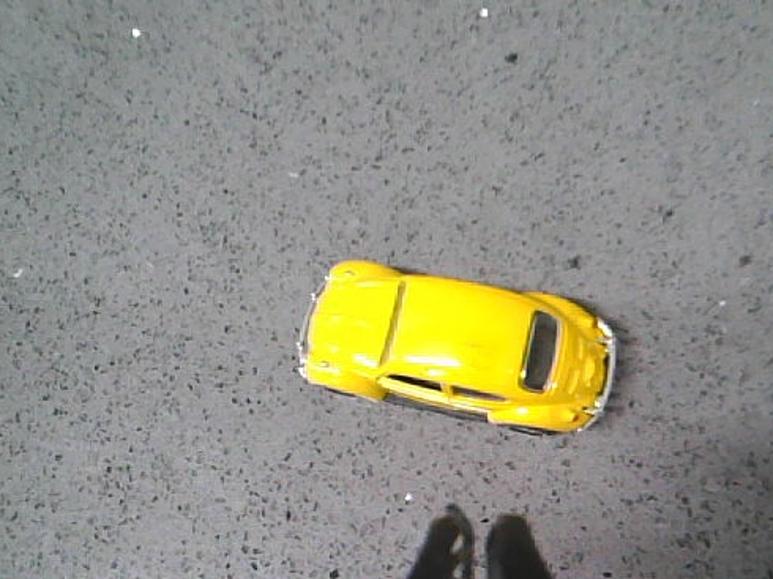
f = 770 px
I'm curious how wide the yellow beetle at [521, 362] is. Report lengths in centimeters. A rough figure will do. That'd be about 4 cm.
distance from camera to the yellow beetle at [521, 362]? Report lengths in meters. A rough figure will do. It's roughly 0.25 m from the lens.
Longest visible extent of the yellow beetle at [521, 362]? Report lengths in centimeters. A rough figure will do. Roughly 11 cm at its longest.
